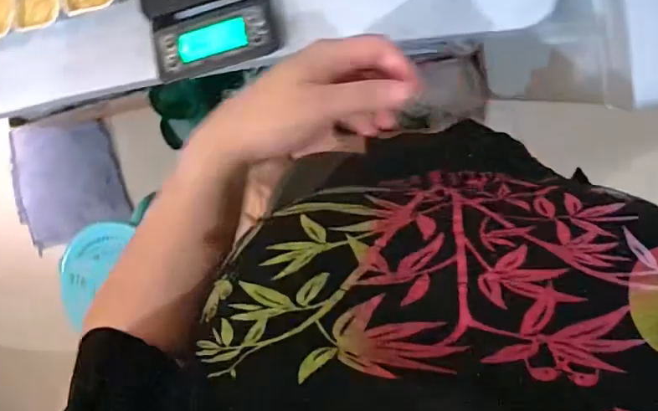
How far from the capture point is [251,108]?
0.969 ft

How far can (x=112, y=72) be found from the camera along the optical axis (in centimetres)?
50.9

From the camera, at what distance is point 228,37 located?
0.466 m

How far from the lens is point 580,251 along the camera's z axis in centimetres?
21.7

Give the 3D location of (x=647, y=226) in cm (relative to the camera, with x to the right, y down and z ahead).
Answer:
(16.0, 1.4, 22.5)

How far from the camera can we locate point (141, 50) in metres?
0.480

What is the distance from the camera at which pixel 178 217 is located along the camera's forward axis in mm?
304

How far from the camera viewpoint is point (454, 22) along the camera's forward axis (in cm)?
46.6

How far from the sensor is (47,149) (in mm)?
1286

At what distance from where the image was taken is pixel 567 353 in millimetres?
188
